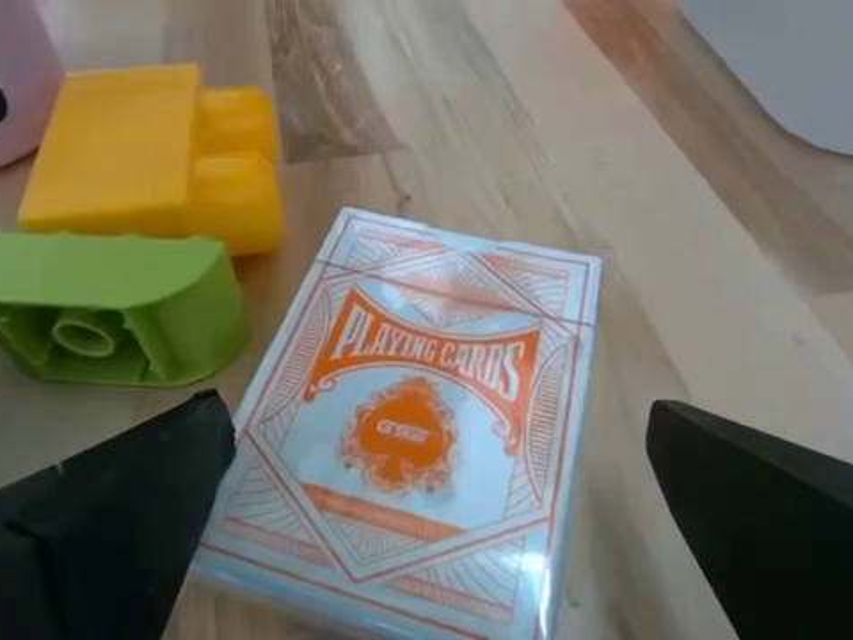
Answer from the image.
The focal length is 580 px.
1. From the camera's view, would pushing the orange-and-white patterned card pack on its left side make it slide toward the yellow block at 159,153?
No.
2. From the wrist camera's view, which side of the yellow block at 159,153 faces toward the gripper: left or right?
Right.
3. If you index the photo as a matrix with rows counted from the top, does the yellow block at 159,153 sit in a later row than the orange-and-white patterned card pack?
No.
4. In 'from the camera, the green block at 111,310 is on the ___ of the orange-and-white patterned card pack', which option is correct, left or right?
Left.
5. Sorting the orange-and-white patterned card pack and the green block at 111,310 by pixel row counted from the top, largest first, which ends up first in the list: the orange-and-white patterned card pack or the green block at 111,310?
The orange-and-white patterned card pack.
